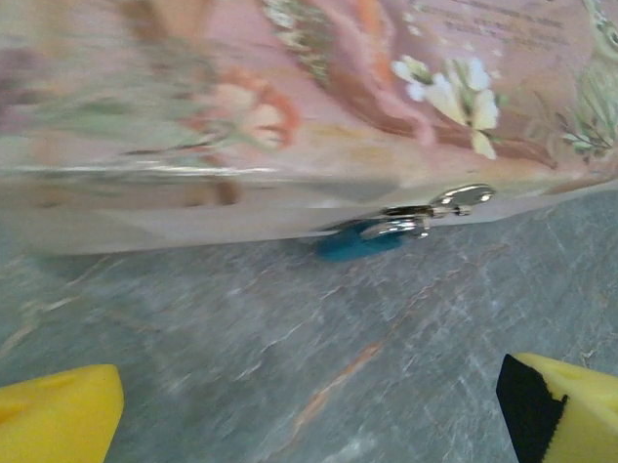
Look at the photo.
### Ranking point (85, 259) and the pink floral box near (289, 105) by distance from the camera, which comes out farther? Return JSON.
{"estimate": "point (85, 259)"}

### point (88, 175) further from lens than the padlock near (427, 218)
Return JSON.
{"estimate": false}

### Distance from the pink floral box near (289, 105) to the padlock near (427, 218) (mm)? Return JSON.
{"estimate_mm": 61}

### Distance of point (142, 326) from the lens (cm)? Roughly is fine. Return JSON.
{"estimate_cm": 14}

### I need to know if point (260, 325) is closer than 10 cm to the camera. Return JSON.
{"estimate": false}

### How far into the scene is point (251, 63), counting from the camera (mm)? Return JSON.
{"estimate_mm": 79}

